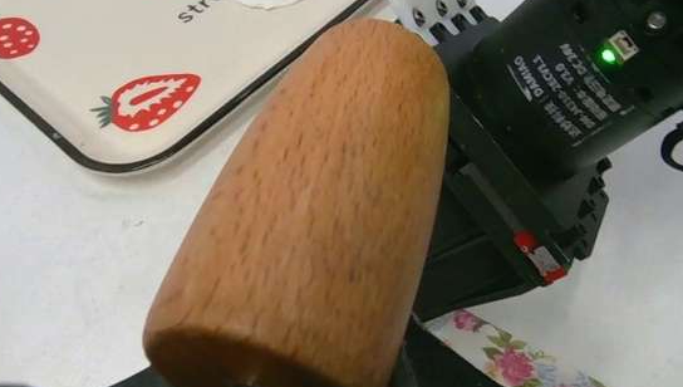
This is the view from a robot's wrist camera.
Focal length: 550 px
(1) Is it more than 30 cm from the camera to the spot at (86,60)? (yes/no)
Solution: yes
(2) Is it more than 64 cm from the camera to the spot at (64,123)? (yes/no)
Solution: no
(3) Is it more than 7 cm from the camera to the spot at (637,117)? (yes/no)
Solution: yes
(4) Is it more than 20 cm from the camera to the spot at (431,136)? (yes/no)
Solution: no
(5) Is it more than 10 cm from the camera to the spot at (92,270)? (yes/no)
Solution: yes
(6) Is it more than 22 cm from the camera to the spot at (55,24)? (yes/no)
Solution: yes
